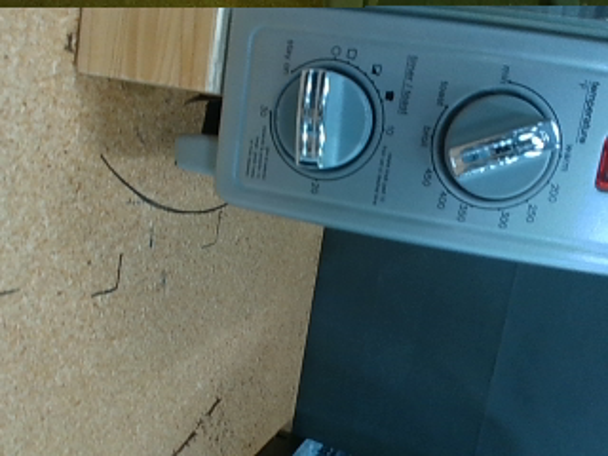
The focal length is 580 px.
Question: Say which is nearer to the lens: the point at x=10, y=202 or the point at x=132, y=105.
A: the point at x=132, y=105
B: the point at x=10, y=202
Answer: B

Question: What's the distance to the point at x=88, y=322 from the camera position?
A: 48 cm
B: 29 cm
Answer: B

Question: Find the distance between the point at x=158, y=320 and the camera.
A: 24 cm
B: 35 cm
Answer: B

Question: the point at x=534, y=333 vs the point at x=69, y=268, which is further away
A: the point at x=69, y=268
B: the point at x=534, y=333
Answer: B

